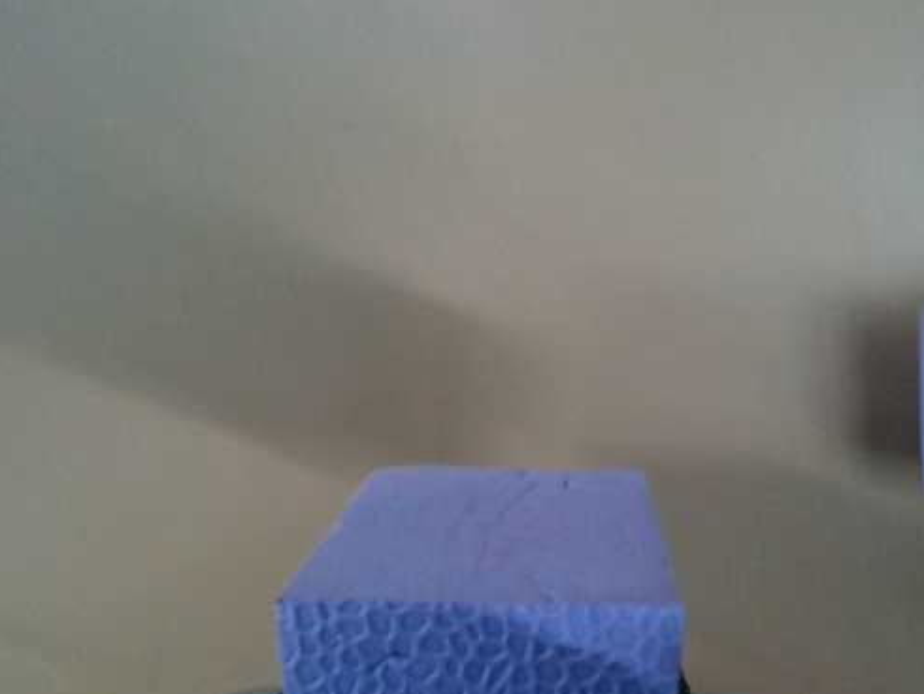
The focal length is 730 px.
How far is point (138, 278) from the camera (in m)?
0.26
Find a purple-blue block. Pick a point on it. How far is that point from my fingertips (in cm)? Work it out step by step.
Where the fingertips would meet: at (499, 674), depth: about 16.4 cm
Purple-blue block: at (483, 625), depth: about 10.4 cm
Forward = object depth - fingertip depth = 10.4 - 16.4 = -6.0 cm
Right of the fingertips: about 0.2 cm
Down from the fingertips: about -3.0 cm
Total distance = sqrt(forward^2 + right^2 + down^2) = sqrt((-6.0)^2 + 0.2^2 + (-3.0)^2) = 6.7 cm
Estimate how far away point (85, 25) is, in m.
0.23
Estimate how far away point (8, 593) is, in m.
0.31
